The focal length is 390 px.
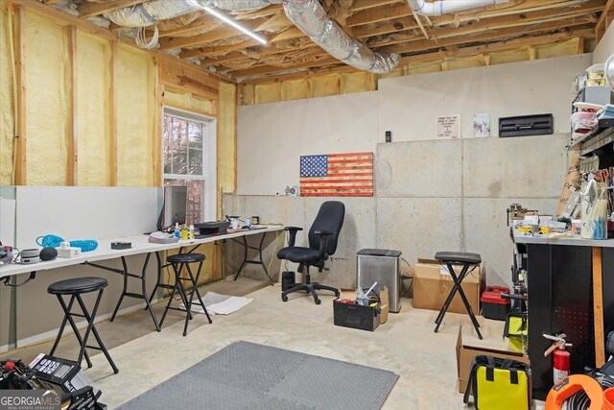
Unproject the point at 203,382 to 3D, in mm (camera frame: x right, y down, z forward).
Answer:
(-700, 1205, 2650)

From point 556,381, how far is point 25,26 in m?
4.75

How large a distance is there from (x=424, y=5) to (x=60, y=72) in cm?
334

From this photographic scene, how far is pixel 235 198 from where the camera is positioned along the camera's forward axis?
231 inches

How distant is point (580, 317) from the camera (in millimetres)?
2301

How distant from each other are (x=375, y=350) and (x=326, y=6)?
9.98 ft

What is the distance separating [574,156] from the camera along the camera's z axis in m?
3.94

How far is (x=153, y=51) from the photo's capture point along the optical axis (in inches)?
178

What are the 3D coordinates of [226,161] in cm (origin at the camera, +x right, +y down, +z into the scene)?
(-119, -64, 582)

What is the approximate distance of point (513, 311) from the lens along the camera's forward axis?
11.7ft

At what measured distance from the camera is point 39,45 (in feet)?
11.5

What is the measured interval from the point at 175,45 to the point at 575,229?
4244 mm

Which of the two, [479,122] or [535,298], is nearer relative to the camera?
[535,298]

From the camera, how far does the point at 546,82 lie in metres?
4.20

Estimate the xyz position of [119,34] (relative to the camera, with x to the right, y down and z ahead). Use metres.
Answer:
(-1.98, -1.80, 4.12)

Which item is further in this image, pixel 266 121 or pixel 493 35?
pixel 266 121

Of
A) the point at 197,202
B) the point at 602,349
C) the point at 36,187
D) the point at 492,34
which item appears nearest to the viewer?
the point at 602,349

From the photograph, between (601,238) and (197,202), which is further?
(197,202)

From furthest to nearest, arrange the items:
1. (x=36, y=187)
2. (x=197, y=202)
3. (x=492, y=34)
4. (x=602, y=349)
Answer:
(x=197, y=202), (x=492, y=34), (x=36, y=187), (x=602, y=349)

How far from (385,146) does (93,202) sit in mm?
3334

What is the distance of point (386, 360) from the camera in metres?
3.02

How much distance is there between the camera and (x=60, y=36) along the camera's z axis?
145 inches

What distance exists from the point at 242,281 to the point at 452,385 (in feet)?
11.7
